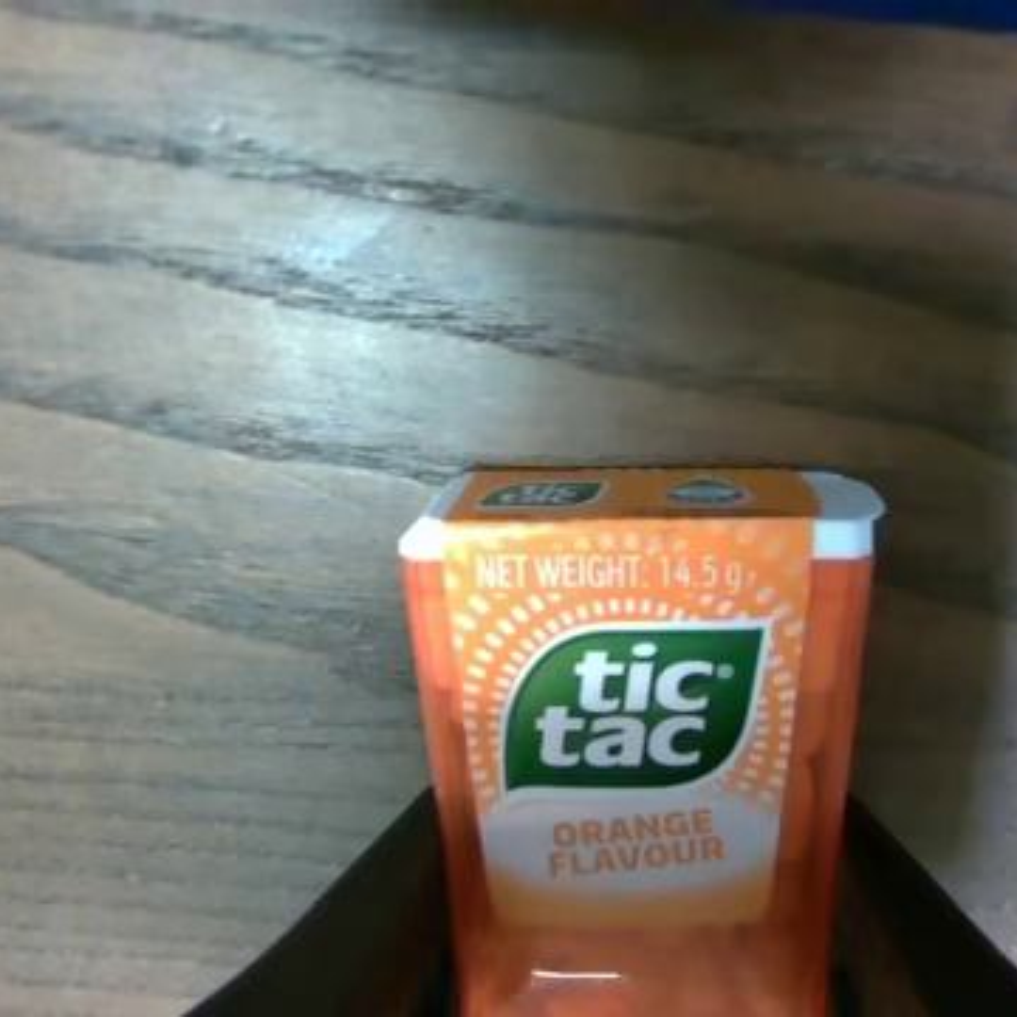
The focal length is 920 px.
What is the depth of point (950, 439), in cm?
8.7
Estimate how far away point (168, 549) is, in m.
0.090
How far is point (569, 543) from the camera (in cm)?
7.1
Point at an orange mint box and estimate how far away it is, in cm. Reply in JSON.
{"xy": [639, 597], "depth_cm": 7.2}
